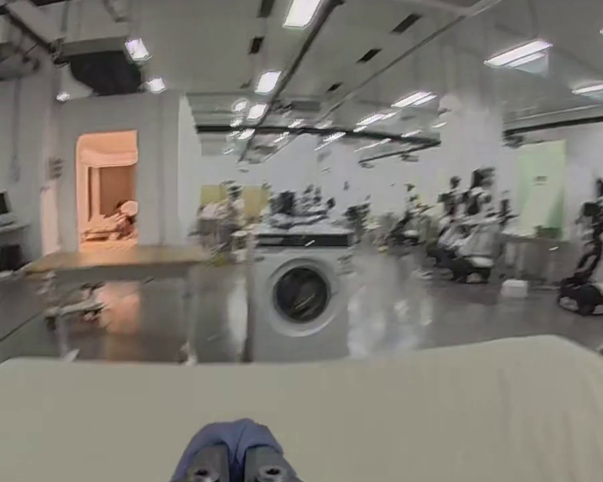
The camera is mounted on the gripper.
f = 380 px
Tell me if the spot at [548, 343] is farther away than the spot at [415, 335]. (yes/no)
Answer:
No.
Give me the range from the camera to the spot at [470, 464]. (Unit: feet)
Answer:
1.9 feet.
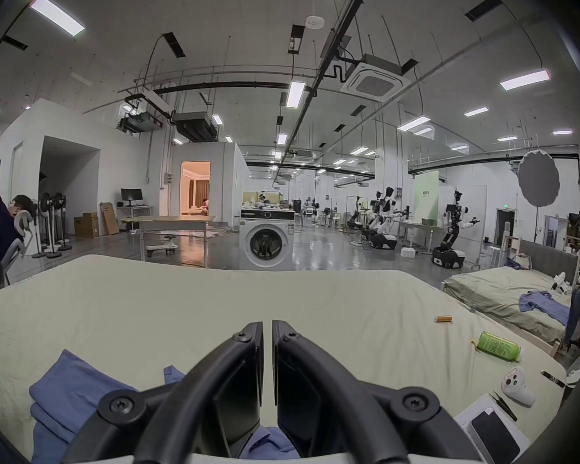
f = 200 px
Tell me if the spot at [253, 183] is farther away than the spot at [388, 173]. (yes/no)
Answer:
Yes.
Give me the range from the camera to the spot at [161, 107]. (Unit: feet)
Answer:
12.3 feet.
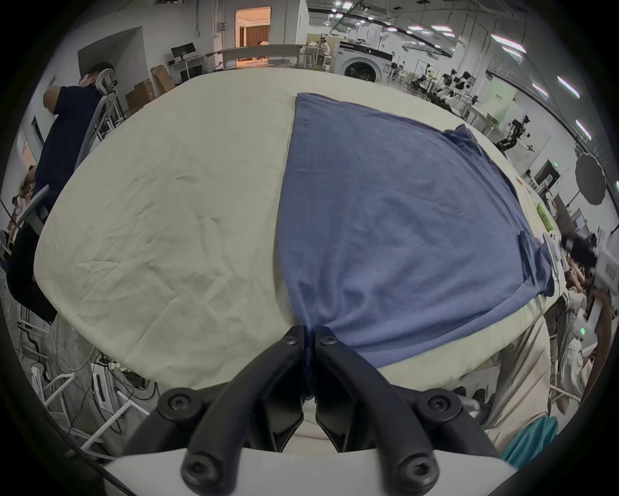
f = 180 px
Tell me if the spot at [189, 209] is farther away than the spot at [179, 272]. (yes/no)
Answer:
Yes.
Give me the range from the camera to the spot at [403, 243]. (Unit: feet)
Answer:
0.6 feet.
